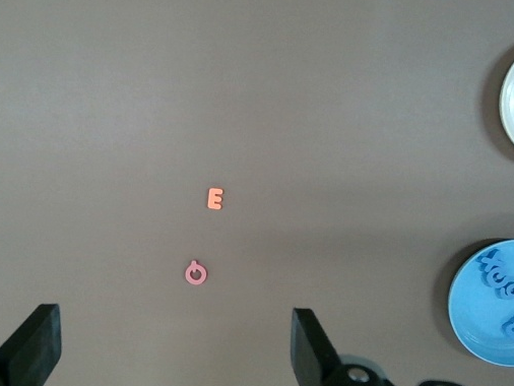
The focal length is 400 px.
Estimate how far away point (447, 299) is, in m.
0.615
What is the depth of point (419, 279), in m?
0.614
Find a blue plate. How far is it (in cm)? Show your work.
Pixel: (473, 321)
Endpoints: (485, 247), (485, 361)
Size in the image = 361 - 247 = 114 px
Physical size: about 17.6 cm
Depth = focal length * physical size / size in the image = 400 * 17.6 / 114 = 61.8 cm
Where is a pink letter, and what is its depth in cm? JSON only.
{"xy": [195, 272], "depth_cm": 62.2}
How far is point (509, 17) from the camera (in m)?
0.573
